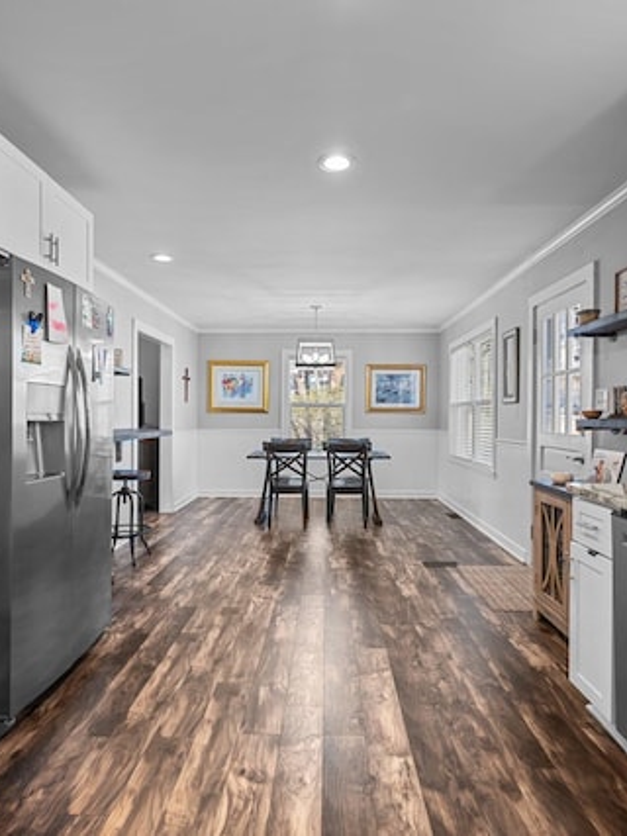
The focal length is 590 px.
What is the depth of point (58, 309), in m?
2.42
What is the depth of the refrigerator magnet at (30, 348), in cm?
226.1
